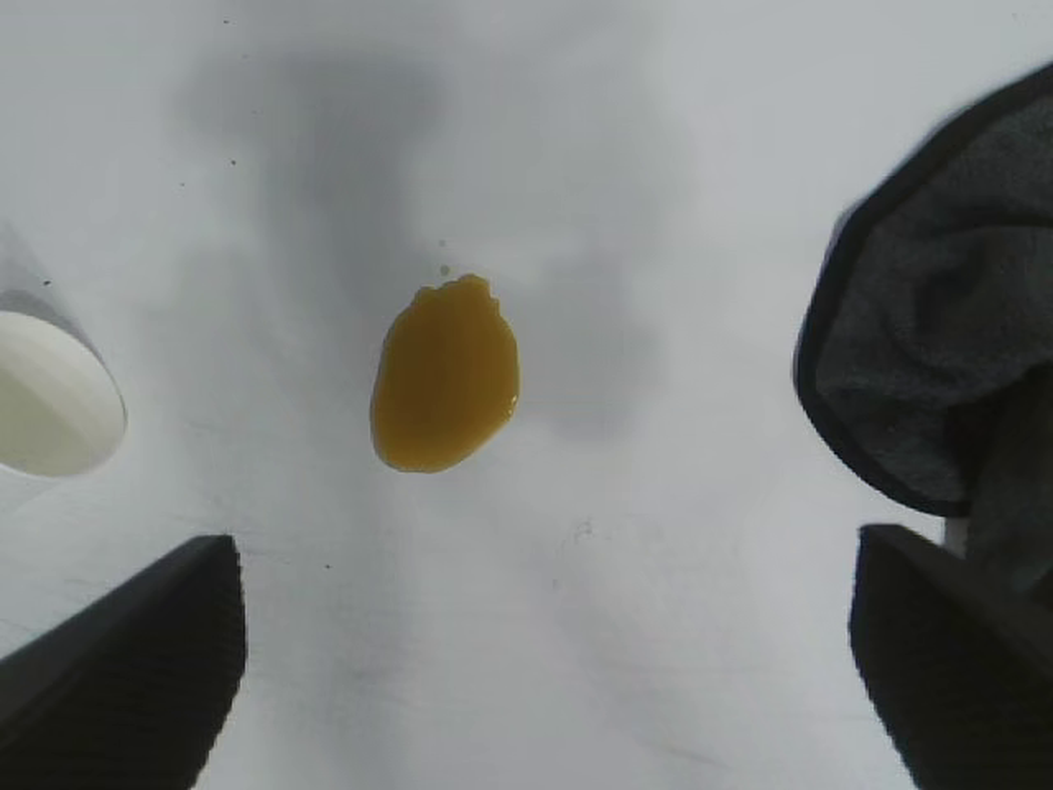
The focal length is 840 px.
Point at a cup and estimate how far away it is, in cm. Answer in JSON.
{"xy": [51, 395], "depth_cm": 35.1}
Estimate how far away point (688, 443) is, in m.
0.29
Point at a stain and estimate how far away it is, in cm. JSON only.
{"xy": [443, 374], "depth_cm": 29.9}
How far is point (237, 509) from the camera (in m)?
0.34
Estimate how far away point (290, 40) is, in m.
0.33
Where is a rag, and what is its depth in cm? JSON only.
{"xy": [945, 344], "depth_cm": 24.1}
